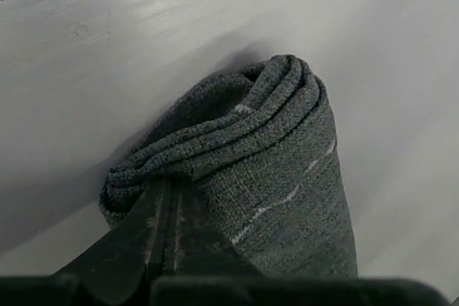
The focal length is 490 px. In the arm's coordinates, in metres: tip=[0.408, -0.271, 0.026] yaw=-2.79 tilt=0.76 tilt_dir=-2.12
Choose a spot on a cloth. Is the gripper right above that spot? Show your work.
Cloth: at (248, 134)
Where the gripper would land: (157, 174)
Error right in the picture ≈ 0.018 m
Error up in the picture ≈ 0.017 m
Picture right, in the arm's axes = (cos(yaw), sin(yaw)) = (cos(-2.79), sin(-2.79)) = (-0.939, -0.344)
Picture up, in the arm's axes = (-sin(yaw), cos(yaw)) = (0.344, -0.939)
Move = error right × picture right + error up × picture up = 0.018 × (-0.939, -0.344) + 0.017 × (0.344, -0.939) = (-0.011, -0.022) m
Target = tip + move = (0.408, -0.271) + (-0.011, -0.022) = (0.397, -0.293) m
Length of the move = √((-0.011)² + (-0.022)²) = 0.025 m
Lined up (within 0.02 m)? 0.025 ≥ 0.02, so no
